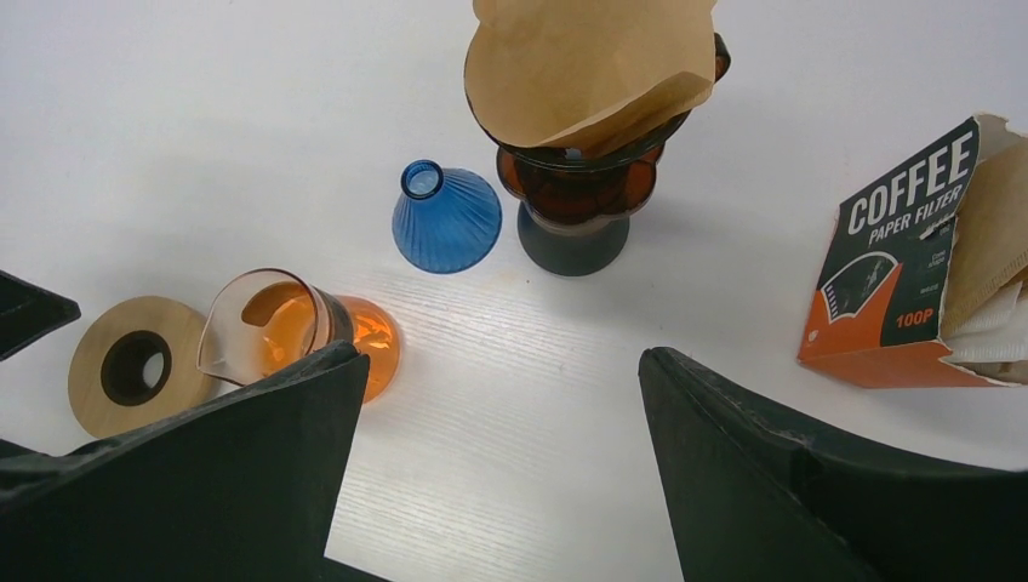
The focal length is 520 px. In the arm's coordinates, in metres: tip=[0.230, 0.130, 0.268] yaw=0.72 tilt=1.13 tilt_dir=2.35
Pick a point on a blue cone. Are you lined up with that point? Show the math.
Blue cone: pixel (447, 215)
Going straight down, the gripper lands at: (549, 399)
Offset right in the picture ≈ -0.074 m
Offset up in the picture ≈ 0.135 m
Picture right, in the arm's axes = (cos(yaw), sin(yaw)) = (cos(0.72), sin(0.72)) = (0.752, 0.659)
Picture up, in the arm's axes = (-sin(yaw), cos(yaw)) = (-0.659, 0.752)
Move = offset right × picture right + offset up × picture up = -0.074 × (0.752, 0.659) + 0.135 × (-0.659, 0.752) = (-0.145, 0.053) m
Goal = tip + move = (0.230, 0.130) + (-0.145, 0.053) = (0.085, 0.183) m
Distance to move = √((-0.145)² + 0.053²) = 0.154 m
Lined up (within 0.02 m)? 0.154 ≥ 0.02, so no
